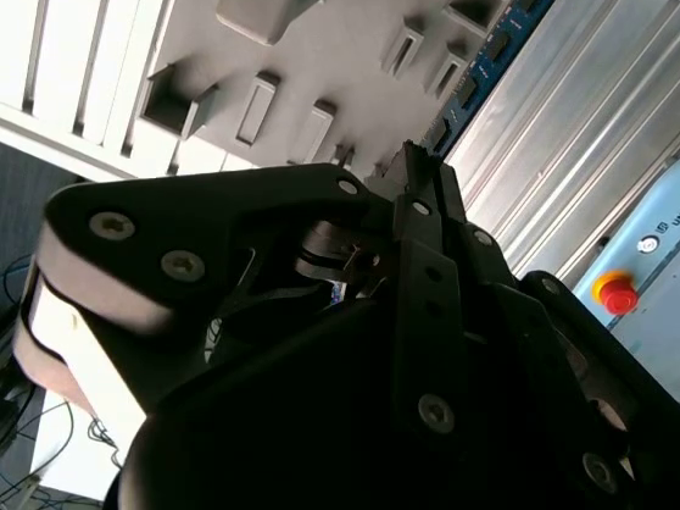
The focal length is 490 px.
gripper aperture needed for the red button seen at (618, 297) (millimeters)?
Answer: Probably around 27 mm.
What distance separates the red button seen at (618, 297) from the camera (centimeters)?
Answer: I'd say 39.8 cm.
